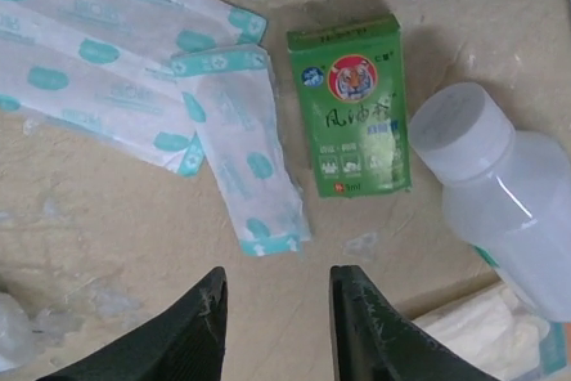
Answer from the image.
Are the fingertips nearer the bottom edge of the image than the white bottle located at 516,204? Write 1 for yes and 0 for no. 1.
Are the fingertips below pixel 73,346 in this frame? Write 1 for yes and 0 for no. 0.
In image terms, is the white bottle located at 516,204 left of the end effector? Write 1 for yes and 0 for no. 0
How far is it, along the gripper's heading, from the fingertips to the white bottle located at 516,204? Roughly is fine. 3 cm.
